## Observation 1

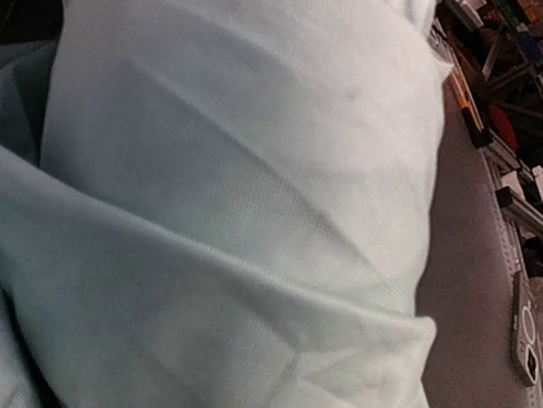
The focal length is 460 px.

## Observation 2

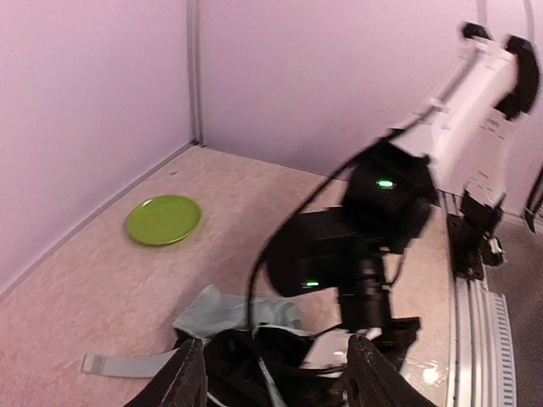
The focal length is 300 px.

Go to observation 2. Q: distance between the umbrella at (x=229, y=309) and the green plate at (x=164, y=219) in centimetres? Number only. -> 25.9
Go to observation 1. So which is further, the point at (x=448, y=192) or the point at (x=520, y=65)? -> point at (x=520, y=65)
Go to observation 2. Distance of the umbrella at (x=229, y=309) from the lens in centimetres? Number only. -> 39.7
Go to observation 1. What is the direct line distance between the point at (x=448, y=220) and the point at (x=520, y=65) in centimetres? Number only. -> 310.4
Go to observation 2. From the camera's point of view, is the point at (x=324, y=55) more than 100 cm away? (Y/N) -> N
